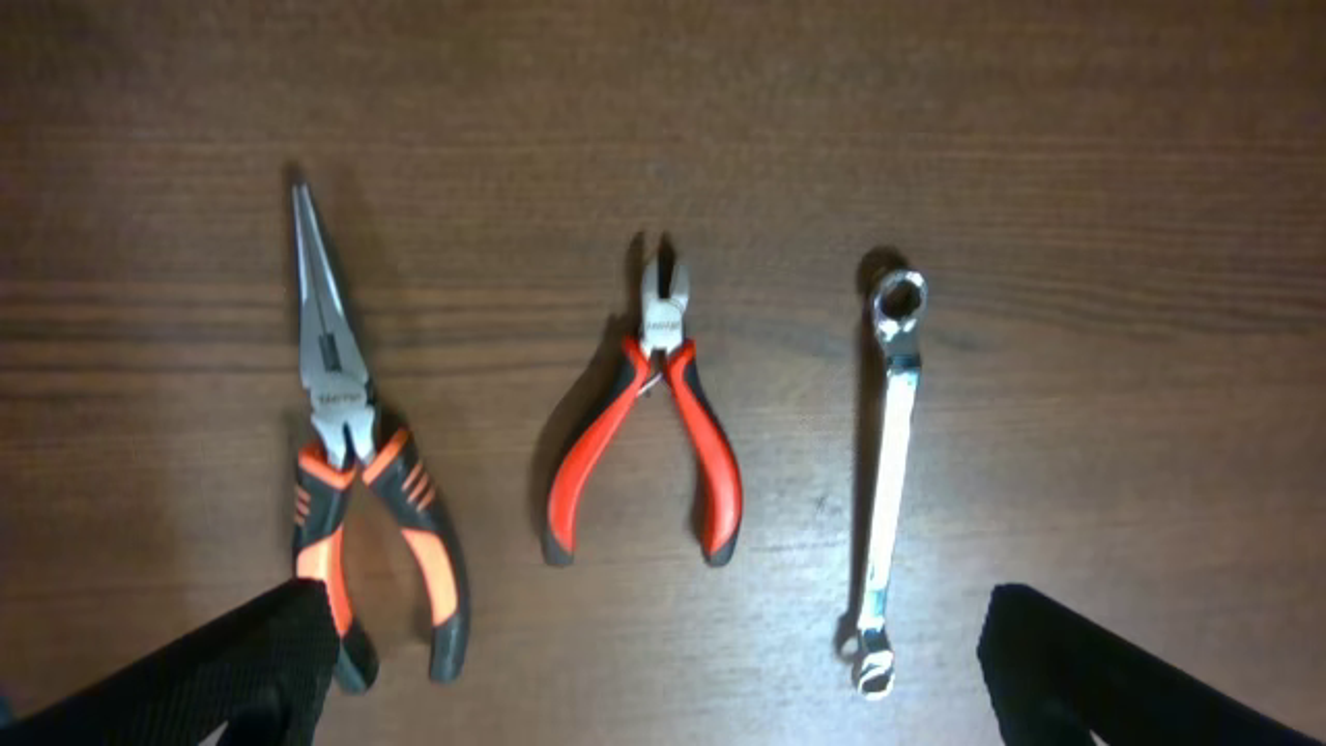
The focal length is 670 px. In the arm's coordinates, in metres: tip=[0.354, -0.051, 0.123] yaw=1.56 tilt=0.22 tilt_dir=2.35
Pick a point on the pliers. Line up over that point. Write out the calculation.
Pliers: at (353, 446)
Where the gripper would land: (597, 368)
Offset right in the picture ≈ -0.075 m
Offset up in the picture ≈ -0.019 m
Picture right, in the arm's axes = (cos(yaw), sin(yaw)) = (cos(1.56), sin(1.56)) = (0.011, 1.000)
Picture up, in the arm's axes = (-sin(yaw), cos(yaw)) = (-1.000, 0.011)
Move = offset right * picture right + offset up * picture up = -0.075 * (0.011, 1.000) + (-0.019) * (-1.000, 0.011) = (0.018, -0.075) m
Target = tip + move = (0.354, -0.051) + (0.018, -0.075) = (0.372, -0.126) m
Distance to move = sqrt(0.018^2 + (-0.075)^2) = 0.077 m
Lined up to begin with (within 0.02 m)? 0.077 >= 0.02, so no
